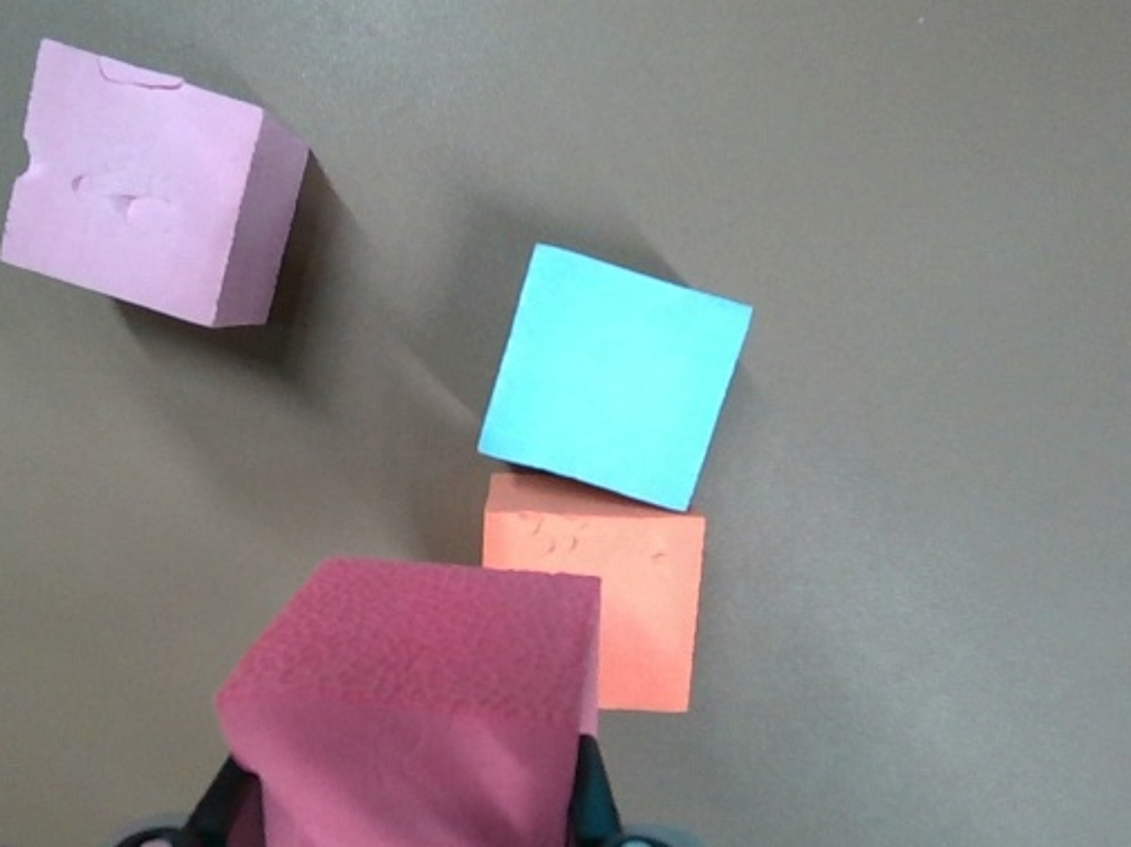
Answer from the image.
(1) If we keep only the pixel columns to the right of the red block seen at (x=424, y=762)'s center, is the orange block seen at (x=650, y=615)'s center kept?
A) no
B) yes
Solution: B
(2) With two side-by-side cameras at this spot, which would have the bigger pixel offset between views: the blue block seen at (x=617, y=375) or the red block seen at (x=424, y=762)?
A) the blue block
B) the red block
Solution: B
(3) The arm sets a ruler down so it separates the orange block seen at (x=650, y=615) from the pink block seen at (x=148, y=182). Which side of the ruler is the pink block seen at (x=148, y=182) on in the image, left or right?
A) left
B) right
Solution: A
(4) Would the blue block seen at (x=617, y=375) have to shift left in the image to move horizontally toward the red block seen at (x=424, y=762)?
A) no
B) yes
Solution: B
(5) Viewing this photo on a small screen that starts at the top and scrolls down, which of the pink block seen at (x=148, y=182) or the orange block seen at (x=650, y=615) comes into view first?
A) the orange block
B) the pink block
Solution: B
(6) In a depth visualization where nearer surfaces are drawn brighter, which would appear brighter, the blue block seen at (x=617, y=375) or the red block seen at (x=424, y=762)?
A) the red block
B) the blue block
Solution: A
